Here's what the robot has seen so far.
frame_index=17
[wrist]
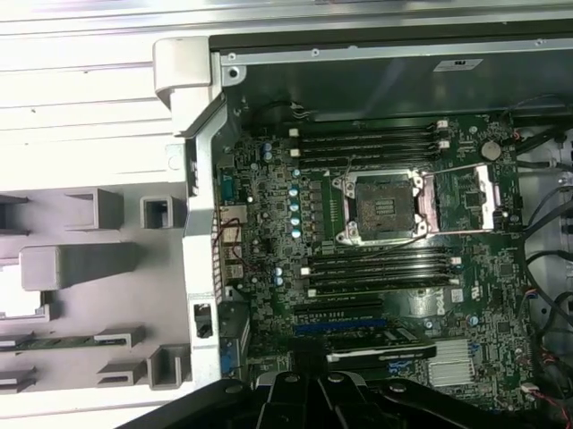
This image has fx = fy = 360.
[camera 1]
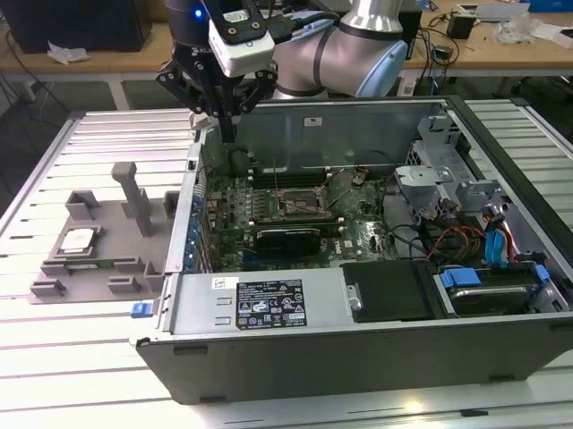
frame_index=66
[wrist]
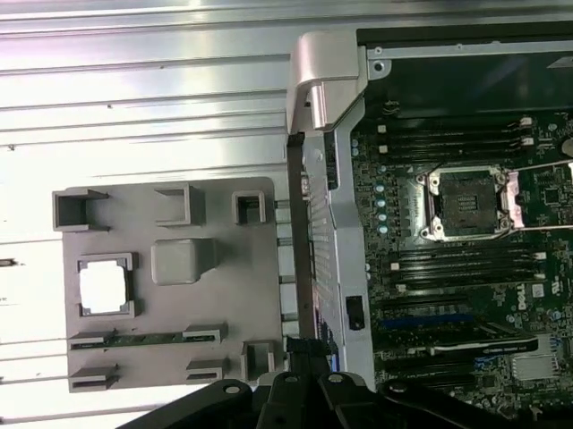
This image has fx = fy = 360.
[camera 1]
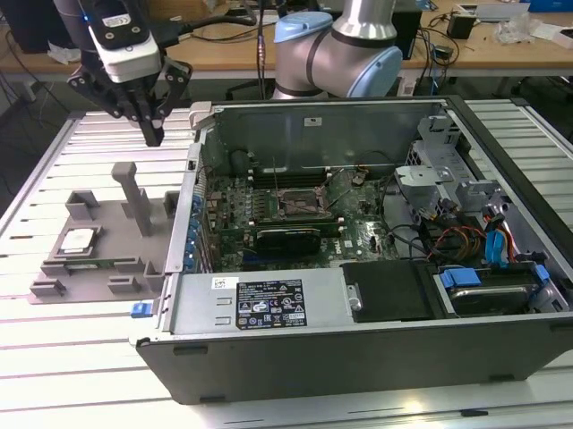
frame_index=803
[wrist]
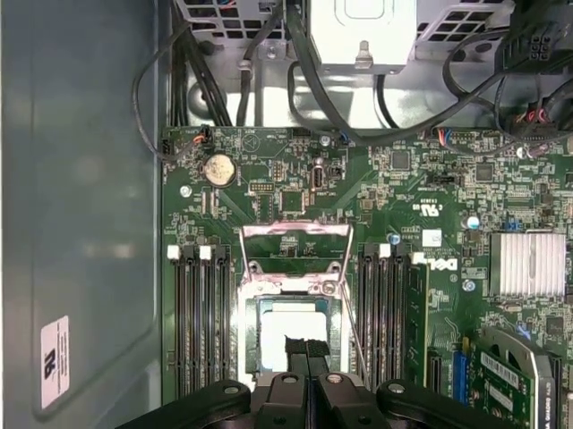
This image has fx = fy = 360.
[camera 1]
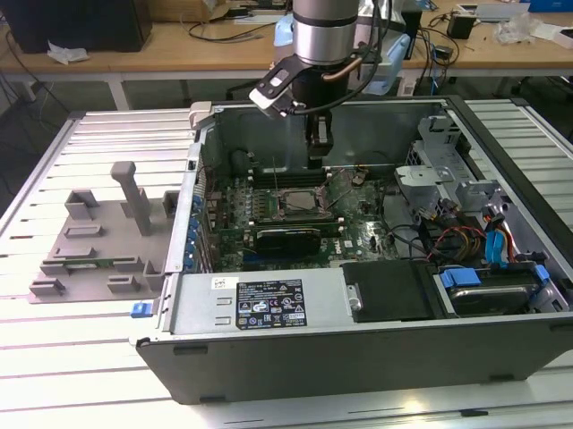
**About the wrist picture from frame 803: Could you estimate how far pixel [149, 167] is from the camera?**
I'd estimate 22.8 cm.

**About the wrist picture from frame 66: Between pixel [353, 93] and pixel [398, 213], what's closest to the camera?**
Pretty sure it's pixel [353, 93].

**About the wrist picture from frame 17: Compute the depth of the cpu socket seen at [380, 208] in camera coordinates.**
35.7 cm.

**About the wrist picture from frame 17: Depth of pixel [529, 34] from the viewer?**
That's 21.5 cm.

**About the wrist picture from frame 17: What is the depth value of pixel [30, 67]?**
Estimated at 37.7 cm.

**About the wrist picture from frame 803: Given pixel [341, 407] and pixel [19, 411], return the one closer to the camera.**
Pretty sure it's pixel [341, 407].

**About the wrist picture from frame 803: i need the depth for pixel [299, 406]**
I'd estimate 9.6 cm.

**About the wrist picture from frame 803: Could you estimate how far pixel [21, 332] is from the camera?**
It's roughly 11.7 cm from the lens.

